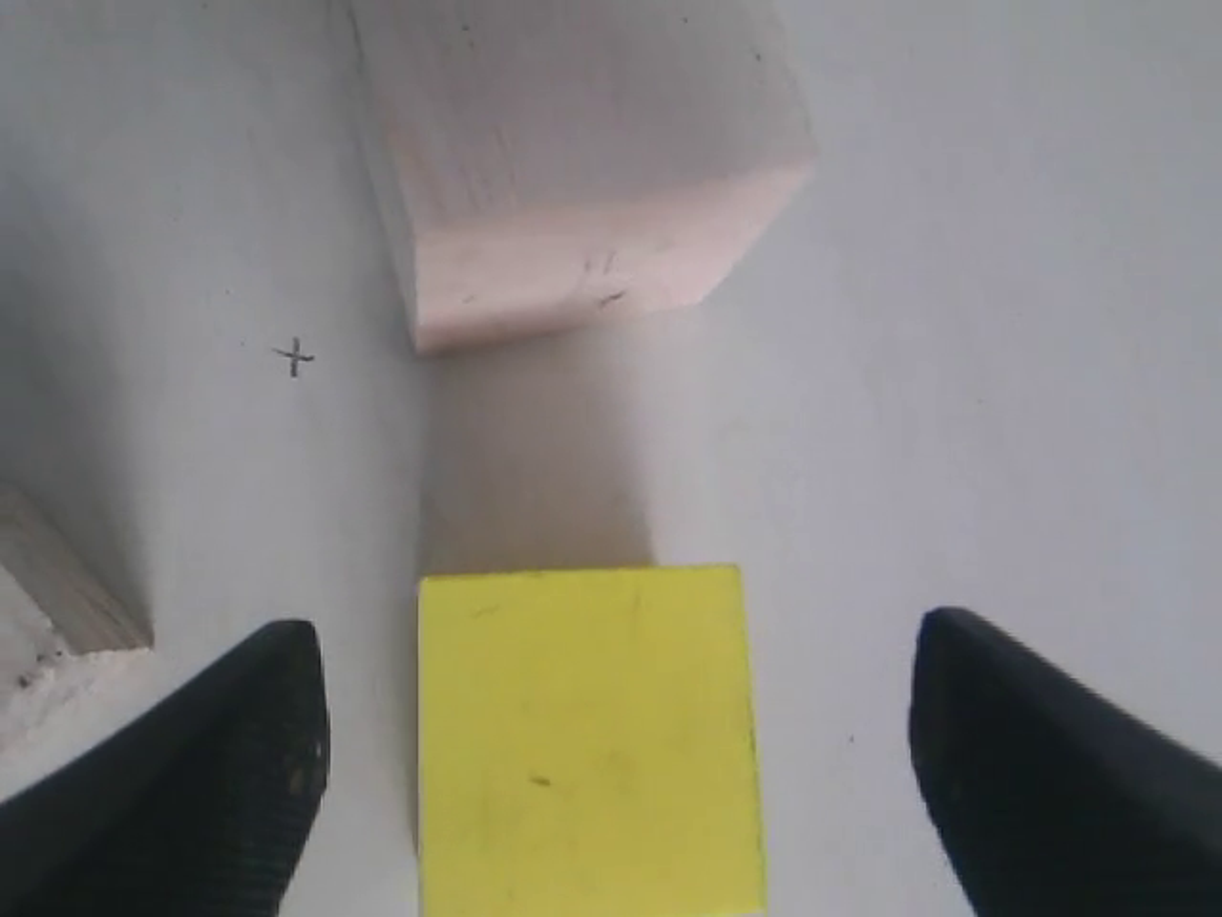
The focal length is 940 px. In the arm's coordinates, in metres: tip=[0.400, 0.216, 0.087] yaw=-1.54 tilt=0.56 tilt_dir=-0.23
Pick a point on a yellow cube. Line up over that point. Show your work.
Yellow cube: pixel (592, 784)
Where the gripper would land: (567, 659)
Error right in the picture ≈ 0.005 m
Error up in the picture ≈ -0.021 m
Picture right, in the arm's axes = (cos(yaw), sin(yaw)) = (cos(-1.54), sin(-1.54)) = (0.031, -1.000)
Picture up, in the arm's axes = (-sin(yaw), cos(yaw)) = (1.000, 0.031)
Move = error right × picture right + error up × picture up = 0.005 × (0.031, -1.000) + (-0.021) × (1.000, 0.031) = (-0.021, -0.006) m
New position = tip + move = (0.400, 0.216) + (-0.021, -0.006) = (0.379, 0.210) m
Distance to move = √((-0.021)² + (-0.006)²) = 0.022 m
Lined up before moving (within 0.02 m)? 0.022 ≥ 0.02, so no
